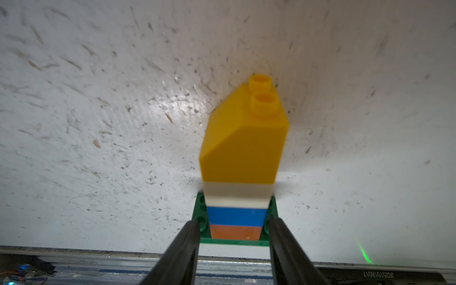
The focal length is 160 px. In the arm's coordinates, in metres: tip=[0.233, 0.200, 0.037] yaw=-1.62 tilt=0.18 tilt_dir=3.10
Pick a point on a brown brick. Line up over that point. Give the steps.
Brown brick: pixel (236, 231)
Where the gripper would land: (232, 221)
Offset right in the image ~ 0.003 m
Offset up in the image ~ -0.012 m
Image right, in the arm's axes = (cos(yaw), sin(yaw)) = (cos(-1.62), sin(-1.62)) = (-0.049, -0.999)
Image up, in the arm's axes = (-sin(yaw), cos(yaw)) = (0.999, -0.049)
Move = offset right * image right + offset up * image up = 0.003 * (-0.049, -0.999) + (-0.012) * (0.999, -0.049) = (-0.012, -0.002) m
Goal = tip + move = (0.233, 0.200) + (-0.012, -0.002) = (0.221, 0.198) m
Distance to move = sqrt((-0.012)**2 + (-0.002)**2) = 0.012 m
Lined up to begin with (within 0.02 m)? 0.012 < 0.02, so yes
